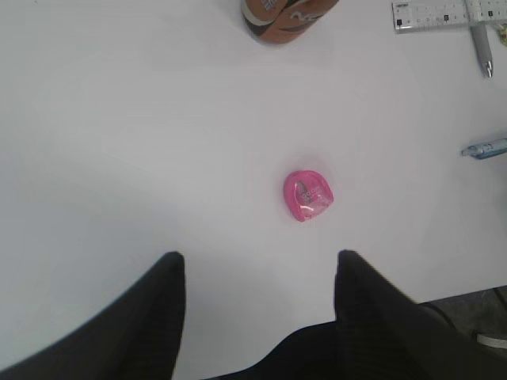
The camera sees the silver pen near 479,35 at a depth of 15.3 inches.
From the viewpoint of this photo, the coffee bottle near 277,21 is 11.2 inches away.
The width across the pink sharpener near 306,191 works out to 1.5 inches.
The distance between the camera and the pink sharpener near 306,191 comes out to 12.7 inches.
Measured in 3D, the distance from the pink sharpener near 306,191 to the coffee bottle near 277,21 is 5.3 inches.
